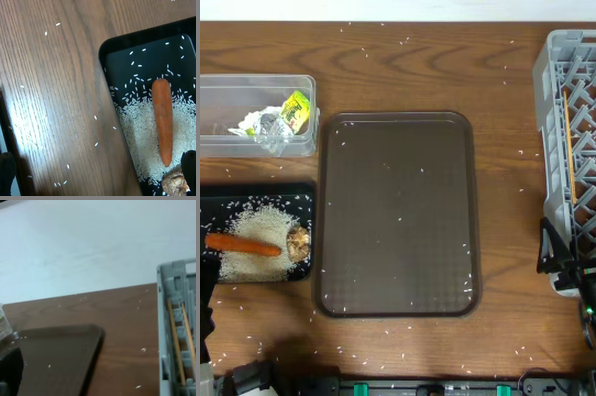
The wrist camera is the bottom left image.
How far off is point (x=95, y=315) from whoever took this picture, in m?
Maybe 0.515 metres.
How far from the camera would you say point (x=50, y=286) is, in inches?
Depth: 28.1 inches.
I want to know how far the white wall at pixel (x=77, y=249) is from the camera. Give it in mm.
That's 597 millimetres.
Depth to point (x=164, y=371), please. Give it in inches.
I'd say 7.4 inches.
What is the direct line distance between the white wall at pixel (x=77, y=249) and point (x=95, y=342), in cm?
About 33.5 centimetres.
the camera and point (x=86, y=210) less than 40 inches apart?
yes
